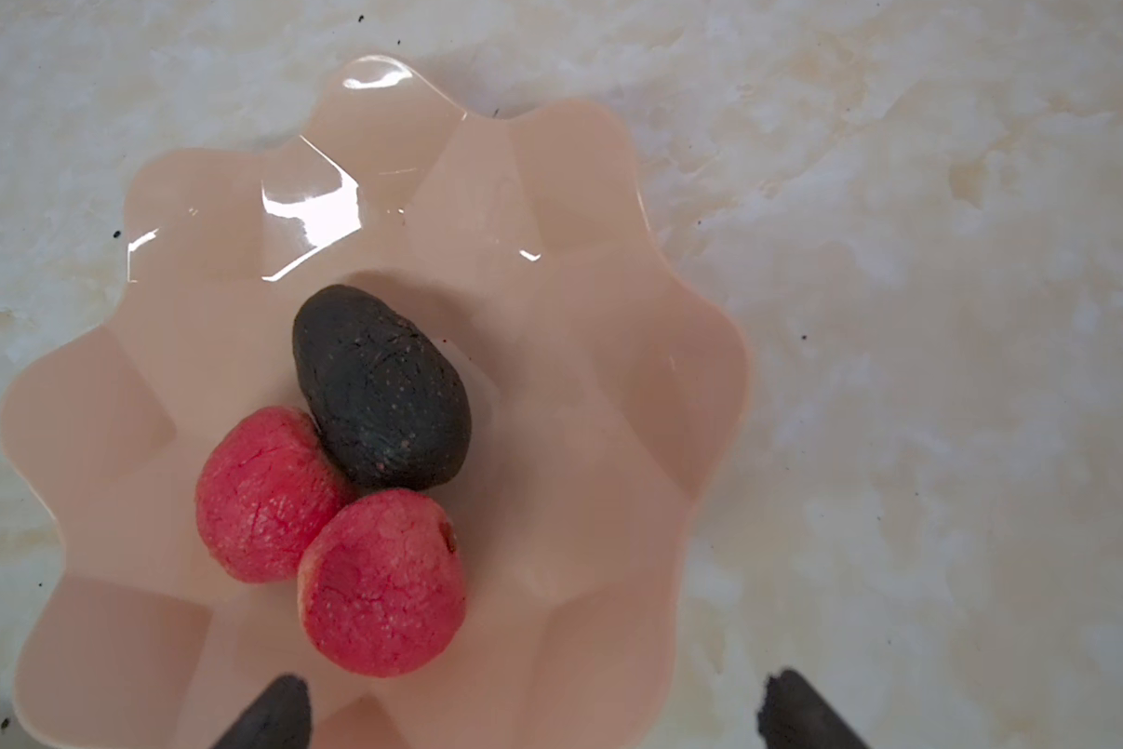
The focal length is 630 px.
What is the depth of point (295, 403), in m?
0.267
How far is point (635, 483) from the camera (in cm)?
20.8
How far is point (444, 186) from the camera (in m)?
0.259
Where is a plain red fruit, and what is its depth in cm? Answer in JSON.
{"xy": [382, 585], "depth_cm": 18.3}
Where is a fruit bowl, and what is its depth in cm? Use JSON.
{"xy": [482, 220], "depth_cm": 25.9}
